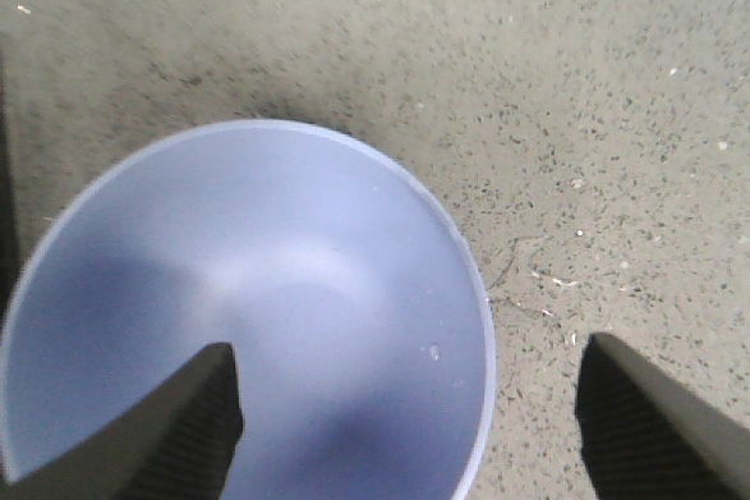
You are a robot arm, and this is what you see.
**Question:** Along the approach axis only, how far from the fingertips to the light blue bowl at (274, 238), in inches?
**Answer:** Approx. 5.6 in.

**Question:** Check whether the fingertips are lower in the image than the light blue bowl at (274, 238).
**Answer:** Yes.

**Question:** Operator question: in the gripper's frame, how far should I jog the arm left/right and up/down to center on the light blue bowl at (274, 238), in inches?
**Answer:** Left: 2.2 in, down: 1.2 in.

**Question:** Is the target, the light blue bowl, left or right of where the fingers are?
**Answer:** Left!

